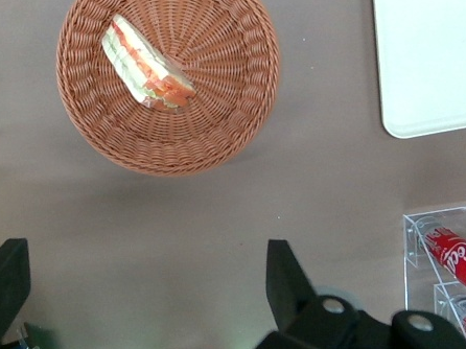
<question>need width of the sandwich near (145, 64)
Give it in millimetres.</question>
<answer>Around 55 mm across.</answer>
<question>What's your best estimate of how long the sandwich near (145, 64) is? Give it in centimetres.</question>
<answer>My estimate is 13.7 cm.</answer>
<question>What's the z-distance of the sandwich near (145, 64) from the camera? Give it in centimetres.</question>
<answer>Looks like 47.7 cm.</answer>
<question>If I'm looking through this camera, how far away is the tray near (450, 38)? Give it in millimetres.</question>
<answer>It's about 580 mm away.</answer>
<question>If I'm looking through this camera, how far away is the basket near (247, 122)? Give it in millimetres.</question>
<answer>557 mm, roughly.</answer>
